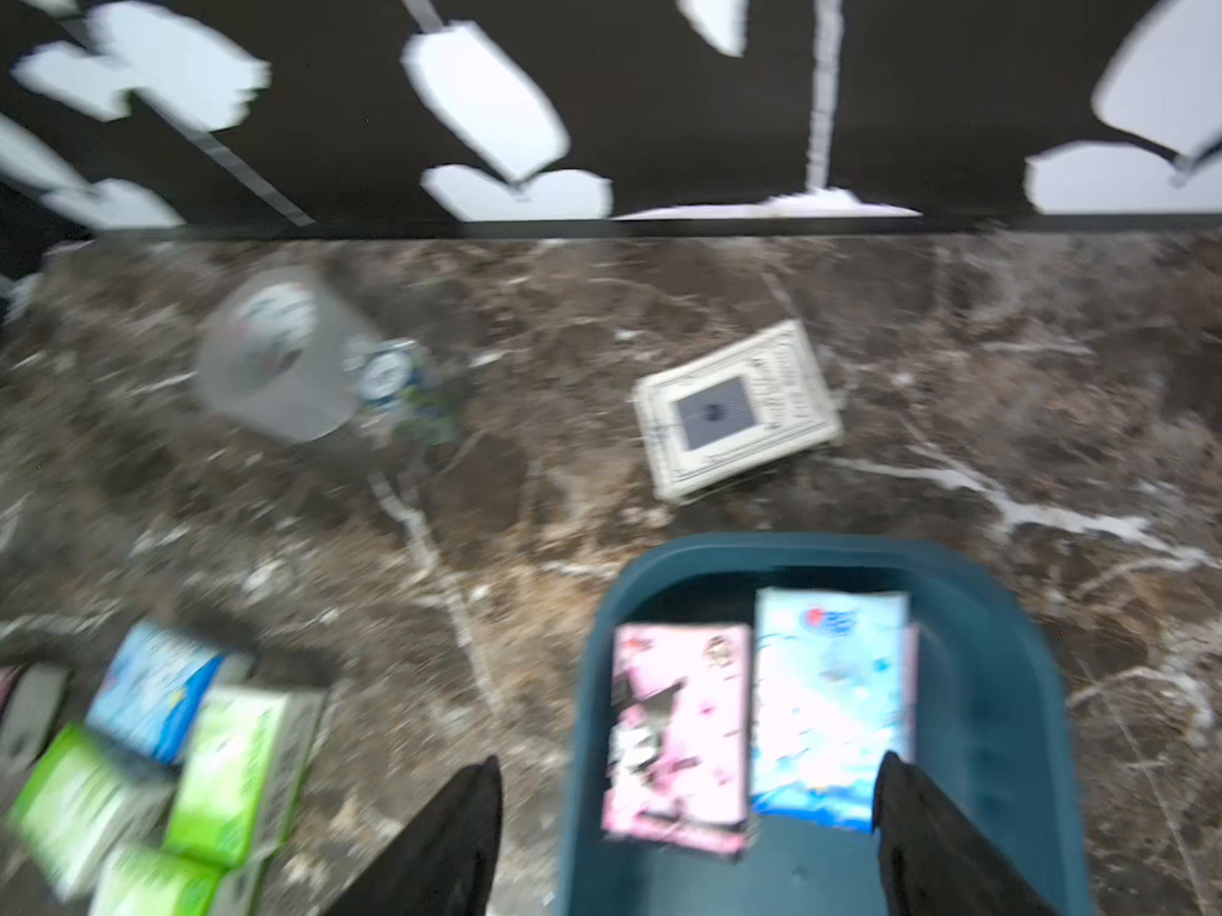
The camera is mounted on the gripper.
Prompt: Would the NumPy slice img[:, img.shape[1] // 2:] include the blue tissue pack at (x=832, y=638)?
Response: Yes

Prompt: Which way should the wrist camera pan, right or left, to push the blue tissue pack out of the image soonest?
Response: Left

